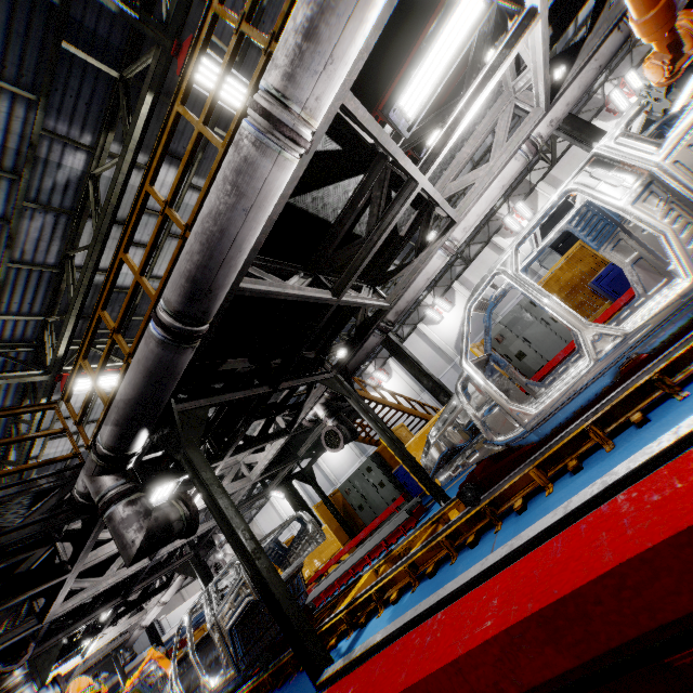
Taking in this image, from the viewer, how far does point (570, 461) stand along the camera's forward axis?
320 cm

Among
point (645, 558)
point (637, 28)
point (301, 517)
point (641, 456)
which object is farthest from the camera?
point (301, 517)

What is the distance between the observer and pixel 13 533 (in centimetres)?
420

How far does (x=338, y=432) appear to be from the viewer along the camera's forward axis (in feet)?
24.5

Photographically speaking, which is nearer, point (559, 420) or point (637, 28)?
point (637, 28)

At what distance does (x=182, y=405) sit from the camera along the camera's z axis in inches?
182

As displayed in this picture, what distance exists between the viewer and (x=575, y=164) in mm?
21500

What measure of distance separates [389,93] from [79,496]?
19.9ft

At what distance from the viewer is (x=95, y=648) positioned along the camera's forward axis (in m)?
10.9

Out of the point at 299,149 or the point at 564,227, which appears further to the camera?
the point at 564,227

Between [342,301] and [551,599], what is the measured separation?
481cm

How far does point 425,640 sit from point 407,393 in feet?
90.1

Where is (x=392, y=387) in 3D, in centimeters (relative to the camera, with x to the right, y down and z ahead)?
(380, 335, 2861)

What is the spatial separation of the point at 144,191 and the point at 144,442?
3112 millimetres

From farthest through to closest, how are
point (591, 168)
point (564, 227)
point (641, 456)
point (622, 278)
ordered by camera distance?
point (622, 278)
point (564, 227)
point (591, 168)
point (641, 456)

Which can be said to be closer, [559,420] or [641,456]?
[641,456]

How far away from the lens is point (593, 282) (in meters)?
8.58

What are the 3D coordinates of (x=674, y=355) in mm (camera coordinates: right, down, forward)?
(2681, 75, 2836)

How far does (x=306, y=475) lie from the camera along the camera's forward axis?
43.5ft

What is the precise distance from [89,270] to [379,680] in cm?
856

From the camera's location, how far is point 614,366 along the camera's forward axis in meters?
2.94

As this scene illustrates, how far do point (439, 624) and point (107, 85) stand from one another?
8.90m

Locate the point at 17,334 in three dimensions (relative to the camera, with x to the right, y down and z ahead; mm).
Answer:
(-7876, -298, 8305)
